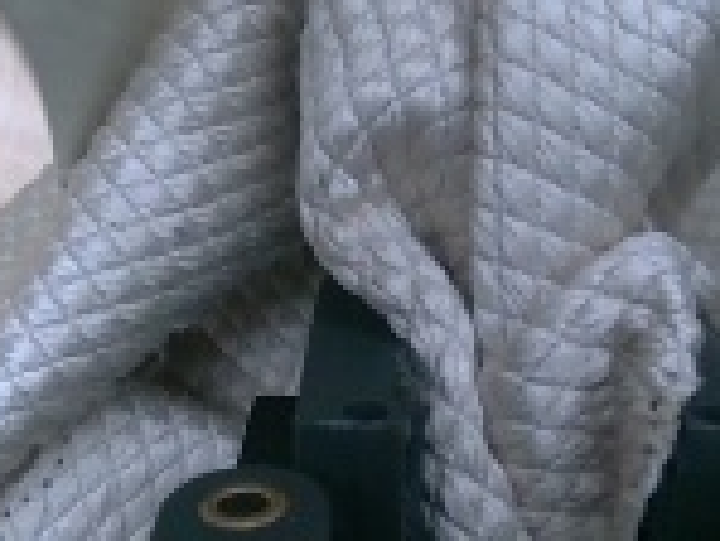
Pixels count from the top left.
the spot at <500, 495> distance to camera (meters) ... 0.077
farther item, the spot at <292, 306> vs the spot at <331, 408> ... spot at <292, 306>
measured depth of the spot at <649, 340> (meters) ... 0.078
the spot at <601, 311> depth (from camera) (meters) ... 0.078
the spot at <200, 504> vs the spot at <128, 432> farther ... spot at <128, 432>
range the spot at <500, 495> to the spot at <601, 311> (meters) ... 0.016
